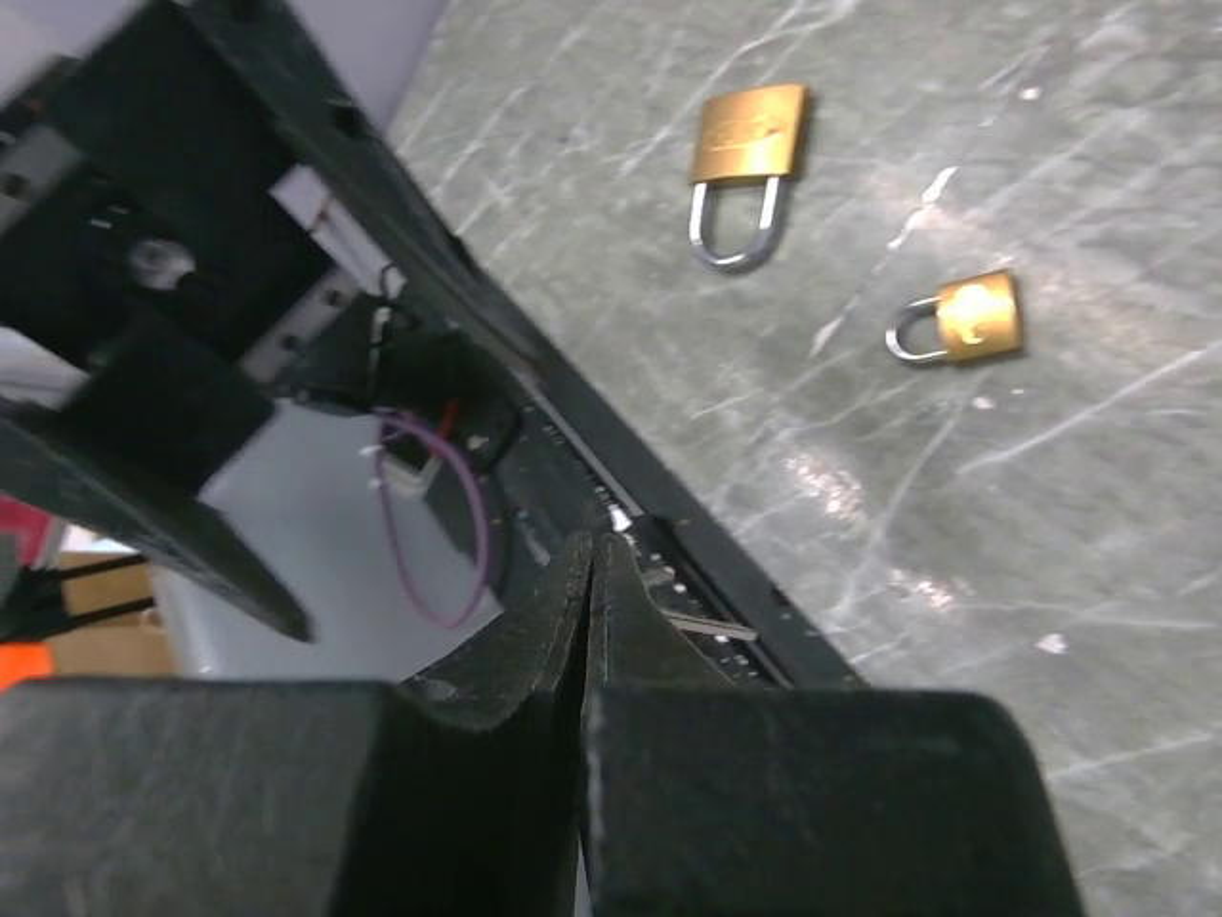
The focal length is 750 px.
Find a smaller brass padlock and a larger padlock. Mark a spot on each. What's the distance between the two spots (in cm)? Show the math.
Smaller brass padlock: pixel (974, 310), depth ≈ 33.3 cm
Larger padlock: pixel (753, 125), depth ≈ 41.7 cm
Gap across the image ≈ 14.6 cm
Depth gap = 41.7 − 33.3 = 8.4 cm
Total distance = √(gap across the image² + depth gap²) = √(14.6² + 8.4²) = 16.8 cm
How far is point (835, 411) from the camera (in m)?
0.383
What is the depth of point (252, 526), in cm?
78.5
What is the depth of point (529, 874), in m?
0.067
